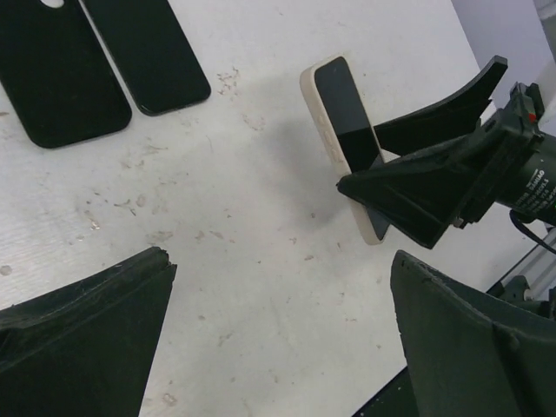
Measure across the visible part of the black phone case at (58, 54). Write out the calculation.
Physical span ≈ 8.0 cm
Endpoints: (2, 84), (95, 36)
Span in the image = sqrt((95 - 2)^2 + (84 - 36)^2) = 105 px
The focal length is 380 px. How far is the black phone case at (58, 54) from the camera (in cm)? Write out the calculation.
Distance = focal length * physical span / span in the image = 380 * 8.0 / 105 = 29.0 cm
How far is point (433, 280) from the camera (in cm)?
10.5
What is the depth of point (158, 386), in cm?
27.8
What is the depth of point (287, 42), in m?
0.429
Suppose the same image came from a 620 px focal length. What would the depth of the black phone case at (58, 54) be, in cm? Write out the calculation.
Distance = focal length * physical span / span in the image = 620 * 8.0 / 105 = 47.2 cm
